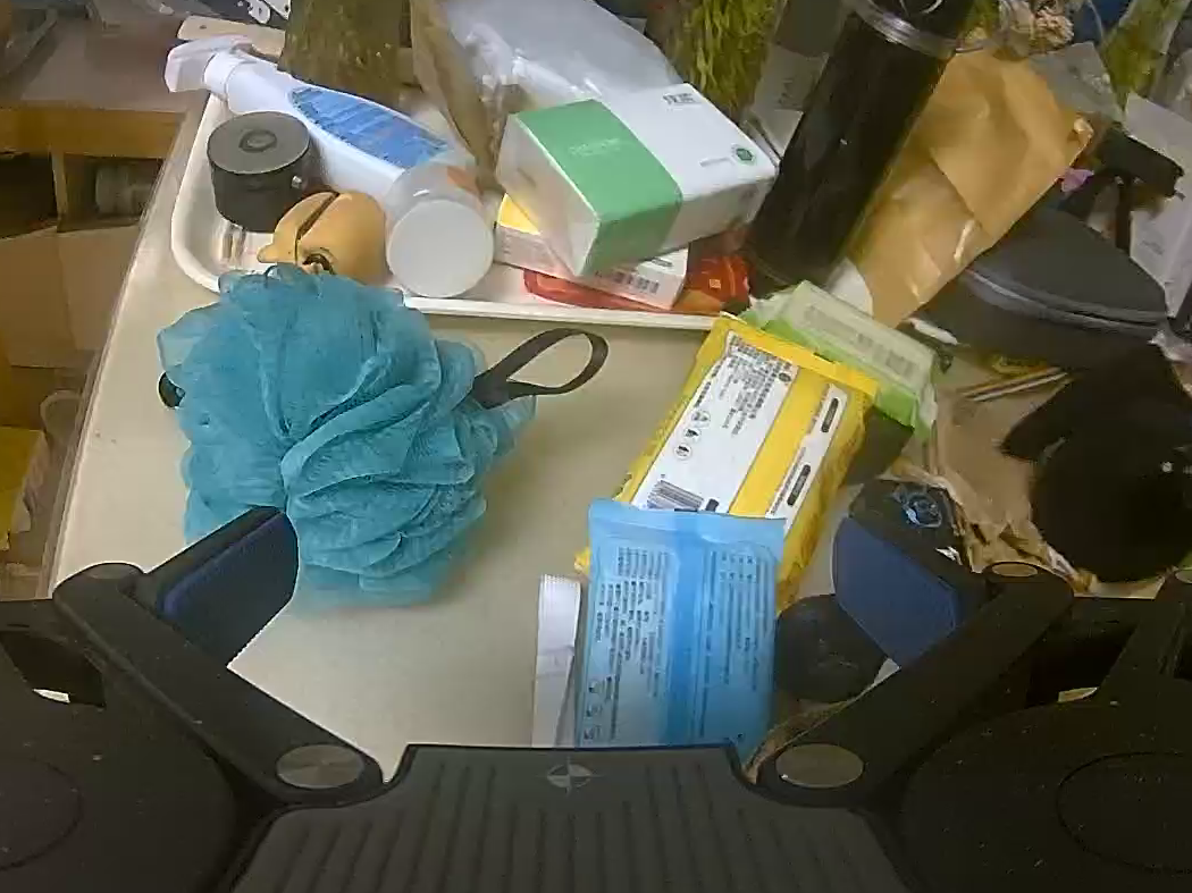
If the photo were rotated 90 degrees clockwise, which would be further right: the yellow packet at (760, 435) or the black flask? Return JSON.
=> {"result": "the black flask"}
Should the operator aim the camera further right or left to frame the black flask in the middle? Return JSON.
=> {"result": "right"}
